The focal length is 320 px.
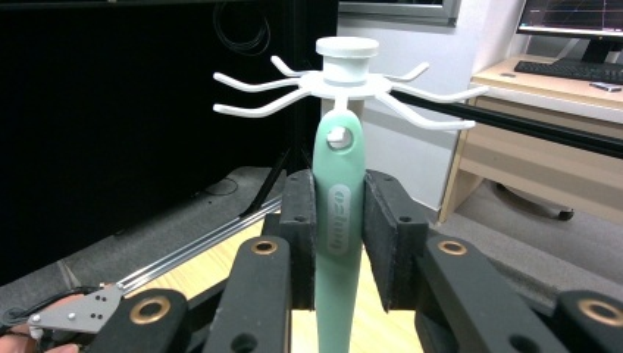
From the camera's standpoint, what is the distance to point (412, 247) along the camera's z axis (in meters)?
0.07

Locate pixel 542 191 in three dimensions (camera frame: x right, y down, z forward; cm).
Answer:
(96.6, 6.6, 132.0)

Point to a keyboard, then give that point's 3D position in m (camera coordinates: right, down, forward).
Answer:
[573, 69], at (1.090, -0.441, 1.315)

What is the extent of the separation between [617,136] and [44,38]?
1907 millimetres

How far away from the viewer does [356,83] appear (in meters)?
0.13

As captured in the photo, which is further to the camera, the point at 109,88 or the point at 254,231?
the point at 109,88

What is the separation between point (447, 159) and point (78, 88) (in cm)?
155.5

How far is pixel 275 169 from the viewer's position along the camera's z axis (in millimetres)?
1745

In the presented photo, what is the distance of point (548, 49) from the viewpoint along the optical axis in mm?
1729

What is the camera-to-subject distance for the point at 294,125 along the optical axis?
169.9 centimetres

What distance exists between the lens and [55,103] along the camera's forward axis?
3.597 ft

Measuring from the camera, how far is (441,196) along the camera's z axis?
5.400 feet

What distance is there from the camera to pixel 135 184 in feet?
4.73

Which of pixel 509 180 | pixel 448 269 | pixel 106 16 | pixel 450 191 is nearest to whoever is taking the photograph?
pixel 448 269

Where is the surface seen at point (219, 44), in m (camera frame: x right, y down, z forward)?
(-0.429, -0.616, 1.495)

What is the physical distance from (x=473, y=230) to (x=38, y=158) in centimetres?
195.5

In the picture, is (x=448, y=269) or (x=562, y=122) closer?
(x=448, y=269)

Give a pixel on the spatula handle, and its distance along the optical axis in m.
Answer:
(338, 199), 0.104 m

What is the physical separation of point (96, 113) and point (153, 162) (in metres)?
0.33
